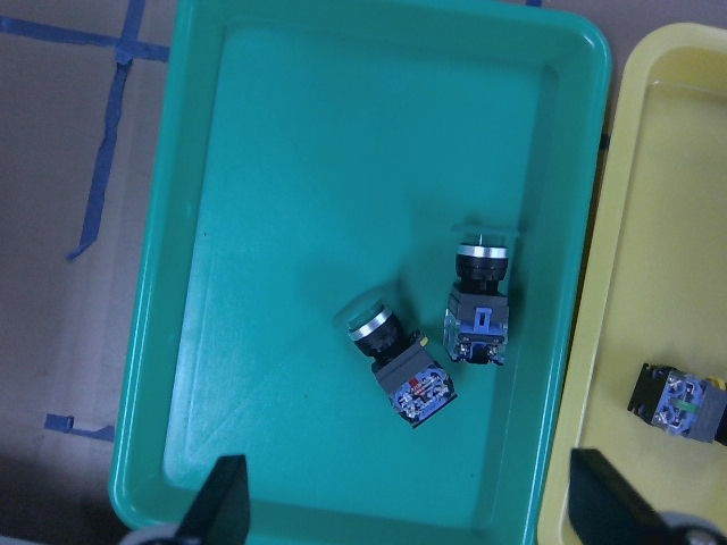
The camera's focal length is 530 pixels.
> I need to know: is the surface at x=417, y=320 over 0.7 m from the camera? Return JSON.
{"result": false}
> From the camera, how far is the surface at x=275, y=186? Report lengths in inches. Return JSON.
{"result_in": 12.8}
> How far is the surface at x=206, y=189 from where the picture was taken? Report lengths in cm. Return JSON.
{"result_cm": 32.4}
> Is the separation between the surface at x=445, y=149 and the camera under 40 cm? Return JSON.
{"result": true}
